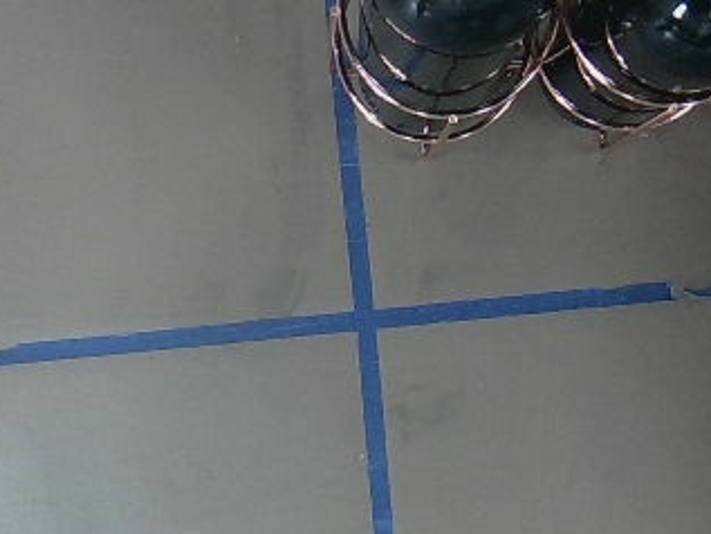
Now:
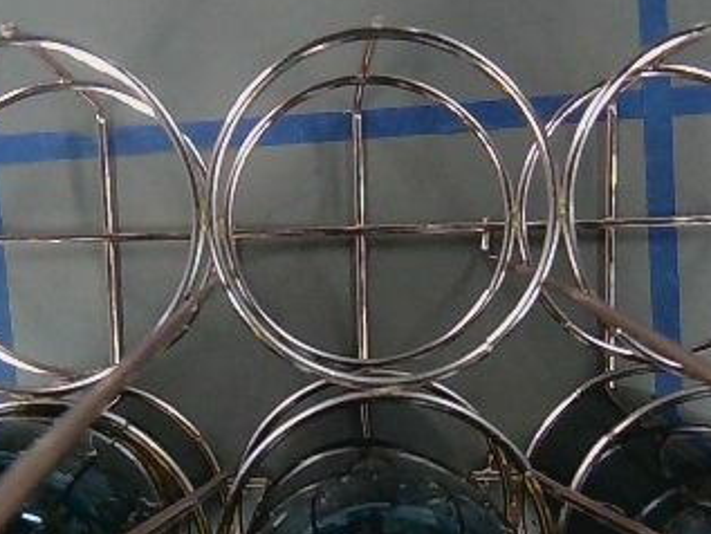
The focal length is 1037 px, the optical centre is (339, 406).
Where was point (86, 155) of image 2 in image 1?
out of view
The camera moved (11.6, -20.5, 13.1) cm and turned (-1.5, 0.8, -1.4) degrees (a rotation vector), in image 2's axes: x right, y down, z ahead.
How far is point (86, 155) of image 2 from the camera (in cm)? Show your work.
In image 1: out of view, so can't triangulate
Estimated depth ≈ 36.0 cm
